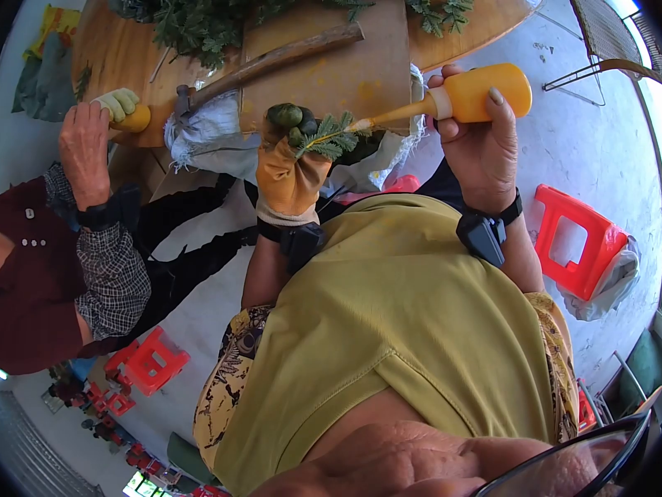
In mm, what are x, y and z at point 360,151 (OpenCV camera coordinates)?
(79, -254, 633)

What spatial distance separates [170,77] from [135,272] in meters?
0.34

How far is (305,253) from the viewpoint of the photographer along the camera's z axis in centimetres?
31.0

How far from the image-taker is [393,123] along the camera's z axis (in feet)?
0.87

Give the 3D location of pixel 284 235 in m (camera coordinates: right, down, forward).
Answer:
(-0.057, -0.016, 0.310)

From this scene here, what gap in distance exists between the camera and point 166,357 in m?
1.68

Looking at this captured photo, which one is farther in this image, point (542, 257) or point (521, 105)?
point (542, 257)

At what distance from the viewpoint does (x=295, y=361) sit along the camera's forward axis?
0.674 ft

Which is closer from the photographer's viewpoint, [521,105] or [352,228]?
[521,105]

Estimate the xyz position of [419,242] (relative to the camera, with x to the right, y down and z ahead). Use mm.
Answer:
(106, -6, 292)

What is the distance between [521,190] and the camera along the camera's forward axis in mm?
886

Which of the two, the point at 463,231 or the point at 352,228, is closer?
the point at 463,231

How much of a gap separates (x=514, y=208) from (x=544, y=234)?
0.89 m

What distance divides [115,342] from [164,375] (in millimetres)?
1729

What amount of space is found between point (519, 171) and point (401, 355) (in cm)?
110.4

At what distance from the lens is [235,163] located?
458mm

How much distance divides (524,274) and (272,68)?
40.2 cm

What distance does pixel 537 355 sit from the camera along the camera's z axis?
0.498 ft

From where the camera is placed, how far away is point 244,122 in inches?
11.82

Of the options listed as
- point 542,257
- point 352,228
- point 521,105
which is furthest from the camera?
point 542,257

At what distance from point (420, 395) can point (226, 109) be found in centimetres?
40.4

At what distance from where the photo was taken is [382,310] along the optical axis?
22.0 centimetres

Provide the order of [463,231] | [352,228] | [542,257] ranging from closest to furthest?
[463,231] → [352,228] → [542,257]
